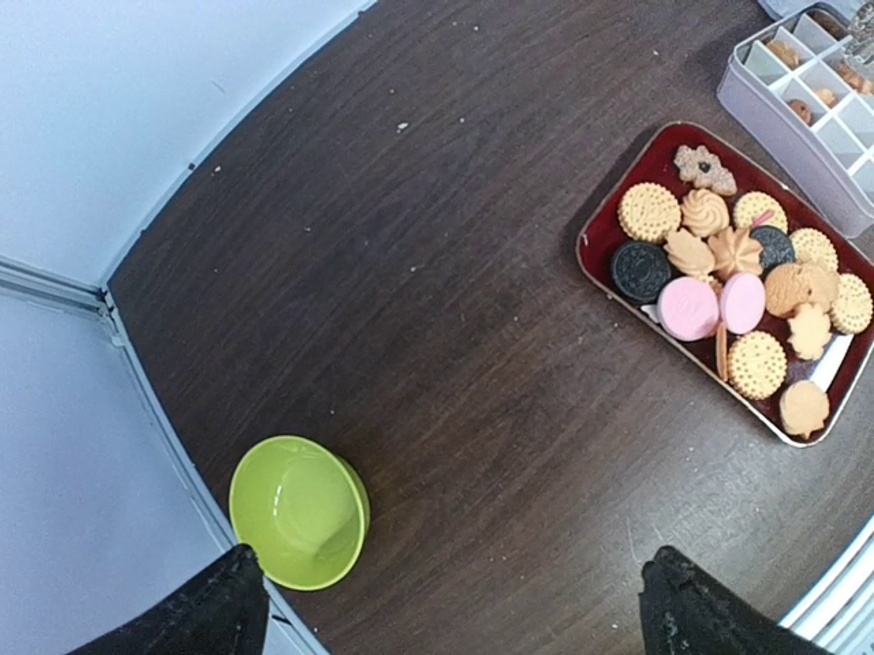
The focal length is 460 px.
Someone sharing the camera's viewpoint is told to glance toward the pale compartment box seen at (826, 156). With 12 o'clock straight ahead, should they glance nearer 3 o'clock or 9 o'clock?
3 o'clock
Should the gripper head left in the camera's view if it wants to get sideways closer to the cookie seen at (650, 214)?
no
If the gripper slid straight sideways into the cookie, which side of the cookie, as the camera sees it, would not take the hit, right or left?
right
